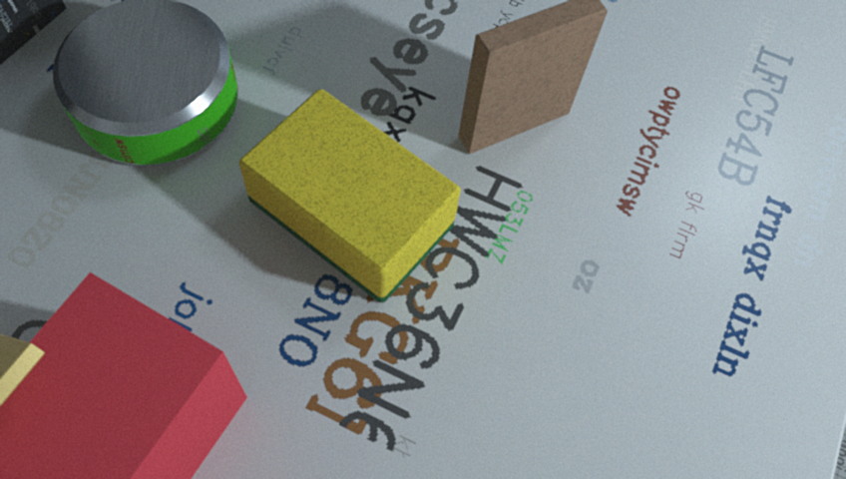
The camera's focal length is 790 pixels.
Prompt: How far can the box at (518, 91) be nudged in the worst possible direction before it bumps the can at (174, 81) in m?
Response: about 0.12m

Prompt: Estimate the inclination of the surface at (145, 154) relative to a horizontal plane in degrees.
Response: about 90 deg

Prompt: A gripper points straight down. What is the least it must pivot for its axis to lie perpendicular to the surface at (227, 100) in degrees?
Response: about 90 deg

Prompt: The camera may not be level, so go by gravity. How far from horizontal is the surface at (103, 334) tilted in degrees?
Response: about 0 deg

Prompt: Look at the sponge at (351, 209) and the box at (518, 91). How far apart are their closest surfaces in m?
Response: about 0.04m

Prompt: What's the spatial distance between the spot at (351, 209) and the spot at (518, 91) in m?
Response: about 0.10m

